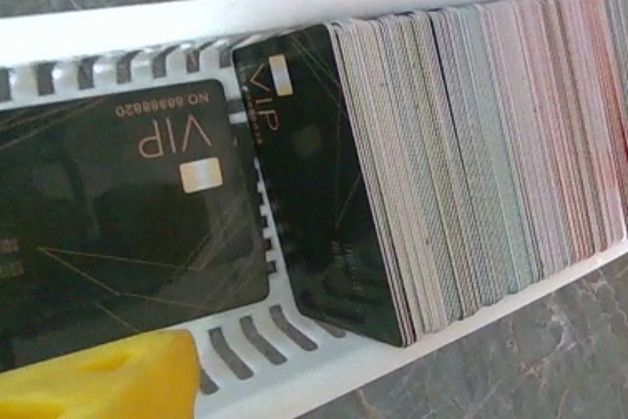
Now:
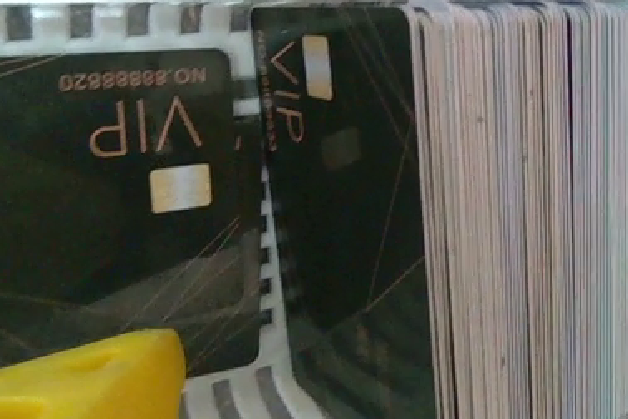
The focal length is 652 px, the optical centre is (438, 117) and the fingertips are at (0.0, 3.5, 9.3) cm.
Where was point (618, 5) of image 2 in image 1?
[465, 7]
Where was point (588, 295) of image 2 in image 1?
[481, 197]
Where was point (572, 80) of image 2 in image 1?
[440, 56]
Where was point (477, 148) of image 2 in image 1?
[384, 103]
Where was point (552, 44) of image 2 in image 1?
[422, 35]
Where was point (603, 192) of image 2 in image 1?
[477, 127]
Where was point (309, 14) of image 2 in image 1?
[270, 44]
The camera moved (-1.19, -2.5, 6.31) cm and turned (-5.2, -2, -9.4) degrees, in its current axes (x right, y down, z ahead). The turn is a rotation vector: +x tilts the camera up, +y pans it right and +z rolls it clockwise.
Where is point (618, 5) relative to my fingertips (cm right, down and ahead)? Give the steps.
In image 1: (465, 7)
Lens distortion: small
With the camera's turn undone = (465, 7) rotated by (5.2, 2, 9.4) degrees = (511, -47)
Disparity in x = 511 - 618 = -107 px
Pixels from centre = 511 - 438 = 73 px
Depth = (focal length · move right - pixels from centre · move ahead) / disparity = (652 · (-1.19) - 73 · 6.31) / (-107) = (-775.88 - 460.63) / (-107) = -1236.51 / (-107) = 11.6 cm
Right of the camera = (x - centre x) · depth / focal length = (618 - 438) · 11.6 / 652 = 3.2 cm
Down from the camera = (y - centre y) · depth / focal length = (5 - 117) · 11.6 / 652 = -2.0 cm
Offset = (right, down, depth) - fingertips = (3.2, -2.0, 11.6) - (0.0, 3.5, 9.3) = (3.2, -5.5, 2.3) cm
Would closing now pinch that exact spot? no
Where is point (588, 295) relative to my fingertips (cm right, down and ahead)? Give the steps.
In image 1: (481, 197)
Lens distortion: small
With the camera's turn undone = (481, 197) rotated by (5.2, 2, 9.4) degrees = (495, 146)
Disparity in y = 146 - 295 = -149 px
Pixels from centre = 146 - 117 = 29 px
Depth = (focal length · move down - pixels from centre · move ahead) / disparity = (652 · (-2.5) - 29 · 6.31) / (-149) = (-1630 - 182.99) / (-149) = -1812.99 / (-149) = 12.2 cm
Right of the camera = (x - centre x) · depth / focal length = (588 - 438) · 12.2 / 652 = 2.8 cm
Down from the camera = (y - centre y) · depth / focal length = (295 - 117) · 12.2 / 652 = 3.3 cm
Offset = (right, down, depth) - fingertips = (2.8, 3.3, 12.2) - (0.0, 3.5, 9.3) = (2.8, -0.2, 2.9) cm
Would closing now pinch that exact spot? no
